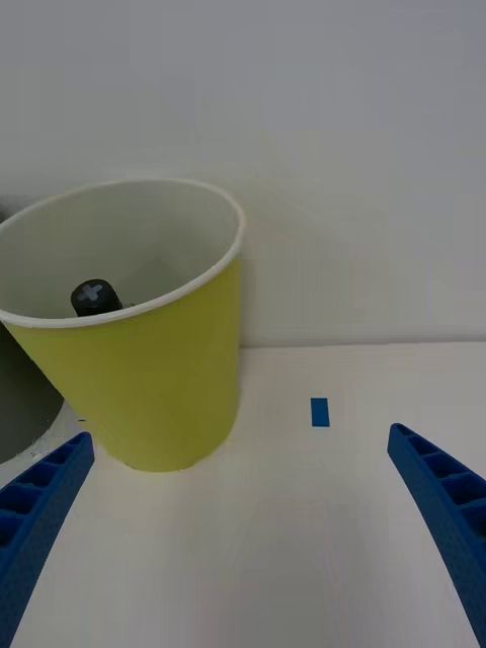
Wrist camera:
**What depth does the camera see the black cap seen at (93, 297) at? Answer in a sentence.**
The distance from the camera to the black cap seen at (93, 297) is 28.1 cm.

**Give me the depth of the light green bin seen at (152, 354). Answer in a sentence.**
The light green bin seen at (152, 354) has a depth from the camera of 26.6 cm.

**Let me know the depth of the spot at pixel (130, 122). Answer in a sentence.**
The spot at pixel (130, 122) is at a depth of 33.7 cm.

**What depth would a depth sensor at the camera report for the spot at pixel (414, 81)? Tell me briefly.**
The depth of the spot at pixel (414, 81) is 30.6 cm.

**How far would I have to move to get from the spot at pixel (35, 82) to the light green bin seen at (152, 354) in a straight line? Answer in a sentence.**
The light green bin seen at (152, 354) lies at a distance from the spot at pixel (35, 82) of about 24.7 cm.

